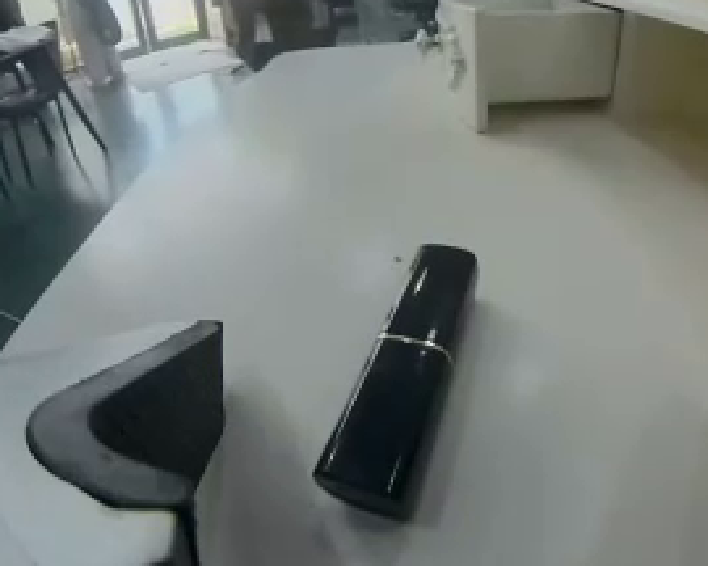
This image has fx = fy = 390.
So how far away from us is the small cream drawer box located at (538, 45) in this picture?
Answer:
About 7 in.
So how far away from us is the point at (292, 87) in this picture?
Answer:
About 14 in.
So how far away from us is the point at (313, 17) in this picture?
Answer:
About 77 in.
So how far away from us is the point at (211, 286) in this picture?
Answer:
About 6 in.
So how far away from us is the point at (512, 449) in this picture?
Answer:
About 4 in.
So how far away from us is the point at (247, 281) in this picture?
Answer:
About 6 in.
